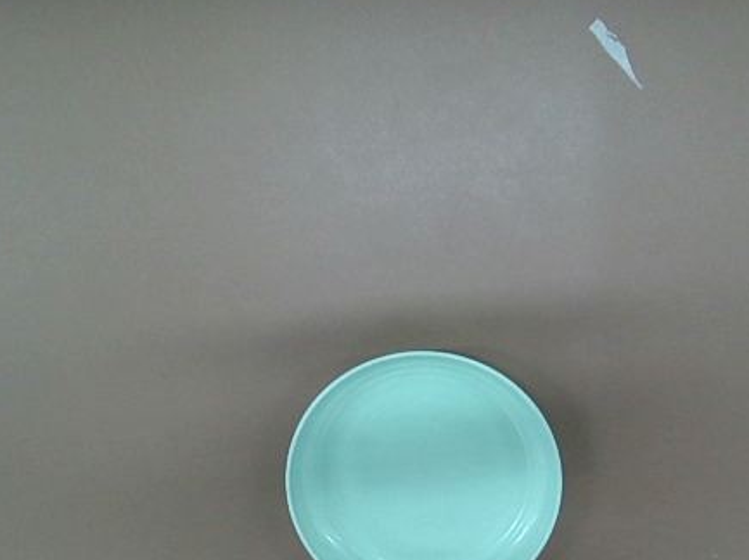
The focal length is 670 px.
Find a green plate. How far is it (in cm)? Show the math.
Position in the image: (424, 469)
Opposite edges: (288, 481), (561, 481)
Apparent span = 561 − 288 = 273 px
True span ≈ 19.5 cm
Depth = focal length × true span ÷ apparent span = 670 × 19.5 ÷ 273 = 47.9 cm
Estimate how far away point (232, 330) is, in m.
0.484
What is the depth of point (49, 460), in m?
0.504
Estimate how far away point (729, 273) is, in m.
0.472
